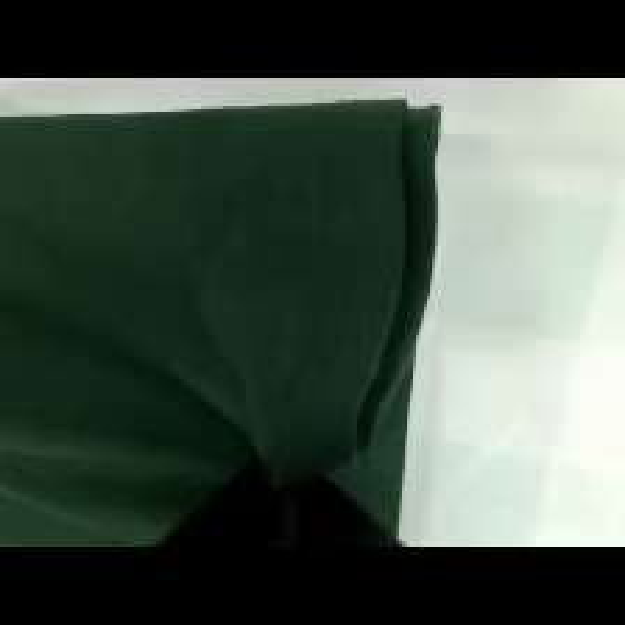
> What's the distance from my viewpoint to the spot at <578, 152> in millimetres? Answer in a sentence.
Its depth is about 173 mm.
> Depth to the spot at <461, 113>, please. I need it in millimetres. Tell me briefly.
181 mm.
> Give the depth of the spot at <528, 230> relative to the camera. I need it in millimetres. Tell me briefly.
Close to 187 mm.
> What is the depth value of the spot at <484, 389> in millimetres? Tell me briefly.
Roughly 207 mm from the viewpoint.
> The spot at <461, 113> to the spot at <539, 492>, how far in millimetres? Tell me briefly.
Best guess: 125 mm.
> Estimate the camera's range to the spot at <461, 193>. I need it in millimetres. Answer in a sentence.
It's about 190 mm away.
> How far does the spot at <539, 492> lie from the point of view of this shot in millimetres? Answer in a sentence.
Its depth is about 214 mm.
